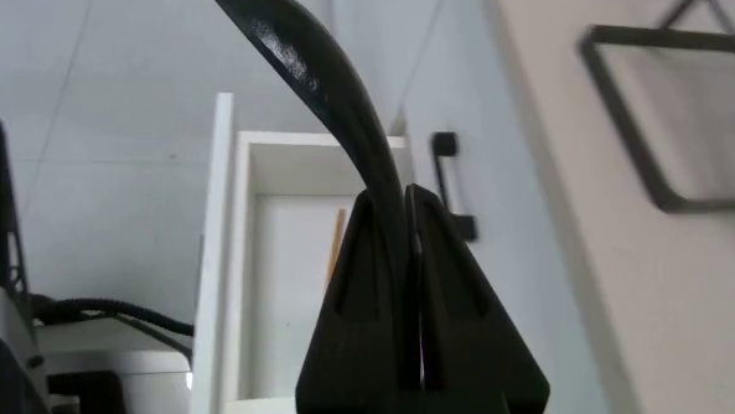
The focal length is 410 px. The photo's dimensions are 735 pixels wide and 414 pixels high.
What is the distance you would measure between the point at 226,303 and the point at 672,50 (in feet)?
1.353

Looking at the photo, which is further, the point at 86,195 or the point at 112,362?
the point at 86,195

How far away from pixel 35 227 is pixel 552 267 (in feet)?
3.793

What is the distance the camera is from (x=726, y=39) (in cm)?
24.8

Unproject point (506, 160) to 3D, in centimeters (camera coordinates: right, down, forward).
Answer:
(8.8, -3.0, 25.9)

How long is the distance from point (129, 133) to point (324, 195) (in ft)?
2.359

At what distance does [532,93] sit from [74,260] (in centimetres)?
104.3

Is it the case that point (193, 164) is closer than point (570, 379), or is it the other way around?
point (570, 379)

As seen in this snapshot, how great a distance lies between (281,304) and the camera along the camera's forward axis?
539 mm

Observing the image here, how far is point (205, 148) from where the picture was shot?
1.029 metres

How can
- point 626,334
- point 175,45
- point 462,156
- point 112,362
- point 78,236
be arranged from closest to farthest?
point 626,334 < point 462,156 < point 112,362 < point 78,236 < point 175,45

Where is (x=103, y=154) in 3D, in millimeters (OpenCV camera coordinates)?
(-676, -134, 1020)

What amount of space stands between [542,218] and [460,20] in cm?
19.4

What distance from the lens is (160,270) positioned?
0.885 m

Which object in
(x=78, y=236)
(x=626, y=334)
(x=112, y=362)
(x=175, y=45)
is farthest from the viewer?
(x=175, y=45)

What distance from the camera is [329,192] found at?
61.5 cm

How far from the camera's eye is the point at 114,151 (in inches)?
40.23

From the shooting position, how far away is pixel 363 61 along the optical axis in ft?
2.649

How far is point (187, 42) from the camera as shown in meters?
1.173

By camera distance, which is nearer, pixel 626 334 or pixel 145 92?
pixel 626 334

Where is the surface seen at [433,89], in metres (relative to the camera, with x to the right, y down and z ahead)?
(0.063, -0.114, 0.394)

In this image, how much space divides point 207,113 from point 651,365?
3.641ft

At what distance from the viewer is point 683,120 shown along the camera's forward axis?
0.681 ft
